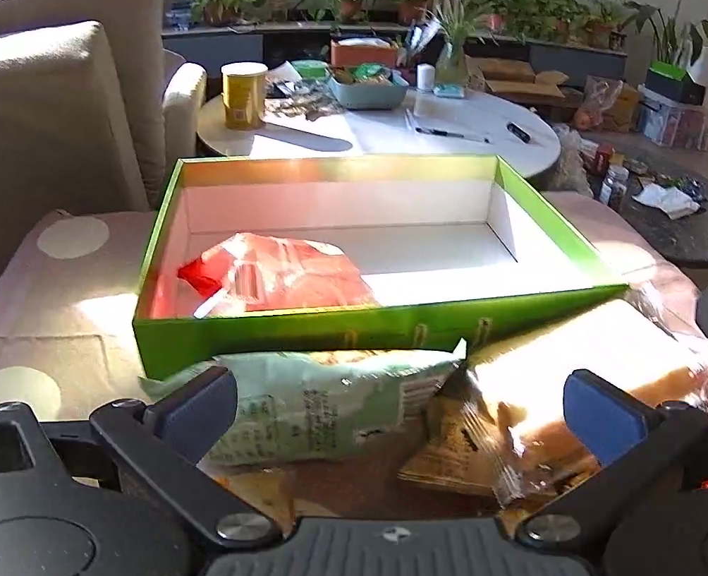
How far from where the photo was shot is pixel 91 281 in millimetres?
379

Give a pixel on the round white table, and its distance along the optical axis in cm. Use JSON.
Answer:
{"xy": [398, 130], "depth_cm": 100.0}

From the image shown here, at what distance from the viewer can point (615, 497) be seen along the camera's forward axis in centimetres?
6.5

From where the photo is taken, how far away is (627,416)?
0.317 ft

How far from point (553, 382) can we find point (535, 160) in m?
0.783

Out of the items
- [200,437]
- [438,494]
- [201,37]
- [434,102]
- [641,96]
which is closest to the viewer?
[200,437]

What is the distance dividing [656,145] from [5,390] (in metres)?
2.885

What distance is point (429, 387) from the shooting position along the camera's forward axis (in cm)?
21.9

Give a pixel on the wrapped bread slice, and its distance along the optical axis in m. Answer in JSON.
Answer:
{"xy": [585, 349], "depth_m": 0.243}

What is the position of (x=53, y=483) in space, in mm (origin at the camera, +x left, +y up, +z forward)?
(45, -30, 66)

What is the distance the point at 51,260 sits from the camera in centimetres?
39.9

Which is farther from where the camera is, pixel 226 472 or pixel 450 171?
pixel 450 171

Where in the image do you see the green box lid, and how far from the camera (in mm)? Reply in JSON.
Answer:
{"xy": [285, 335], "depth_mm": 259}

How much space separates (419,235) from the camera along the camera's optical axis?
458 mm

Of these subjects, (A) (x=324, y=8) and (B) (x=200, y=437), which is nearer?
(B) (x=200, y=437)

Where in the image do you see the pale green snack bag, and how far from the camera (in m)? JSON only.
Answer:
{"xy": [320, 409], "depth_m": 0.208}

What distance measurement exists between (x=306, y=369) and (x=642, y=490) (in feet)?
0.526

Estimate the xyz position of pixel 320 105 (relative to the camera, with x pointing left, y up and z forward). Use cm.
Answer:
(7.7, 39.4, 110.2)

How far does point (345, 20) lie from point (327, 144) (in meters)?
1.650

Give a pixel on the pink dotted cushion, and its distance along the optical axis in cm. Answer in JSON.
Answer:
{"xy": [45, 314], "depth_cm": 34.2}

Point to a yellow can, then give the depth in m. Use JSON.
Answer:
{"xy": [244, 97], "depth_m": 0.946}

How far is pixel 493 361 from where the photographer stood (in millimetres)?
256

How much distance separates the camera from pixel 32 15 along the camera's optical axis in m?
0.449
